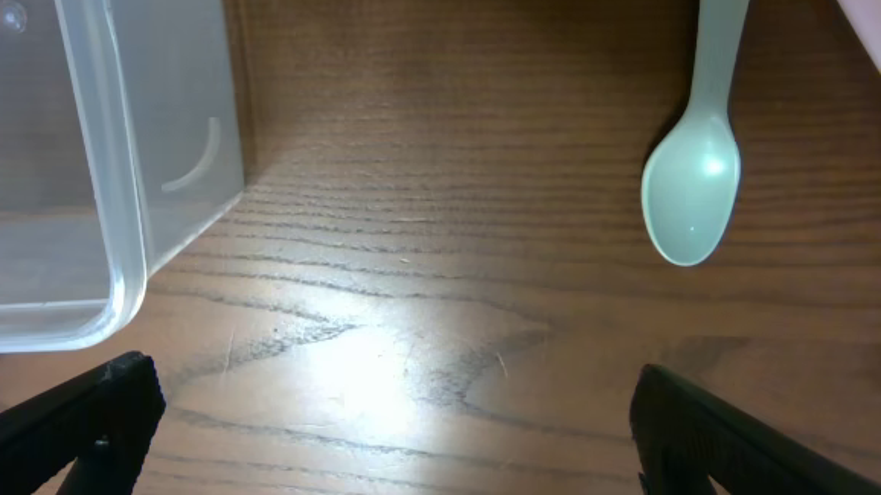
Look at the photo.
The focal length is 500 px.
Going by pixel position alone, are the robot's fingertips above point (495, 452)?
yes

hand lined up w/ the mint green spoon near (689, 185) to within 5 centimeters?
no

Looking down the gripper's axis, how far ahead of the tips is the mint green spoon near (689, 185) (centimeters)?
9.7 centimeters

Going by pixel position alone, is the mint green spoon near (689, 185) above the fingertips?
yes

